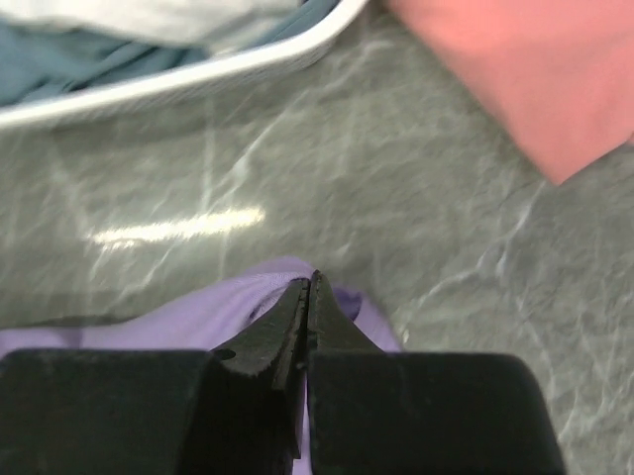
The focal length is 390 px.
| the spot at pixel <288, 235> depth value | 30.9 centimetres |
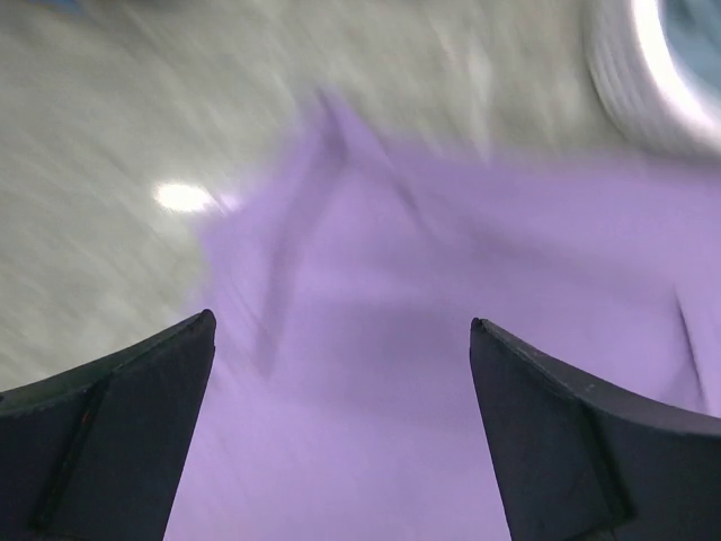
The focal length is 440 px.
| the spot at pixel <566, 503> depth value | 8.0 centimetres |
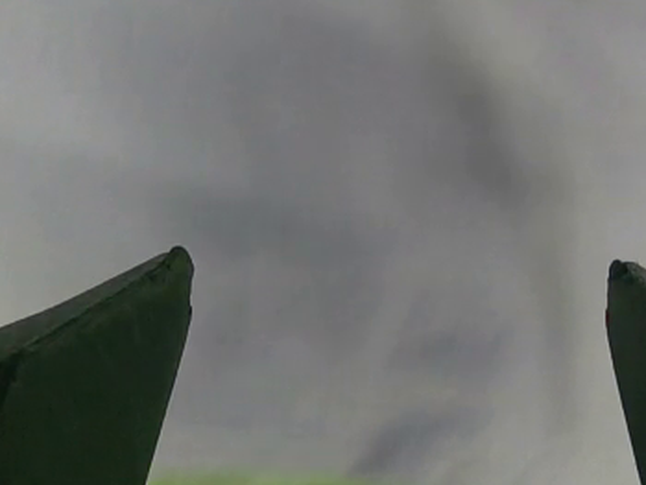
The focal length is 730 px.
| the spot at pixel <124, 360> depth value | 12.5 centimetres |
